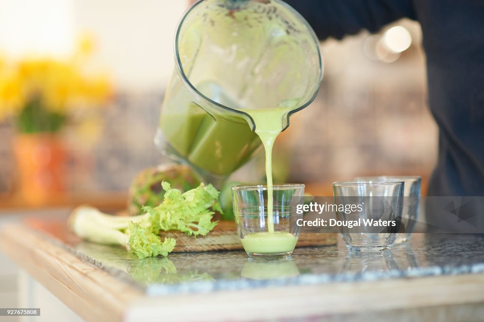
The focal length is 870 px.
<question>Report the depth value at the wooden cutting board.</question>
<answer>I'd say 104.0 cm.</answer>
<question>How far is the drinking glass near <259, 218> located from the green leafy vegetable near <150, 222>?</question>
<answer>They're about 14.9 cm apart.</answer>
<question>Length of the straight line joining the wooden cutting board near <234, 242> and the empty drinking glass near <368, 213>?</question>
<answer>17.9 cm or so.</answer>
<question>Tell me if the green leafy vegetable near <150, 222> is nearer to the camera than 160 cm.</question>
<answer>Yes</answer>
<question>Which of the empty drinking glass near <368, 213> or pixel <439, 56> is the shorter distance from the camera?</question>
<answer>The empty drinking glass near <368, 213>.</answer>
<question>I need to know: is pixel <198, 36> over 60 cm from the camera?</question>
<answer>Yes</answer>
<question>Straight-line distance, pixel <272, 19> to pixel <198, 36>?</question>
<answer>11.0 cm or so.</answer>
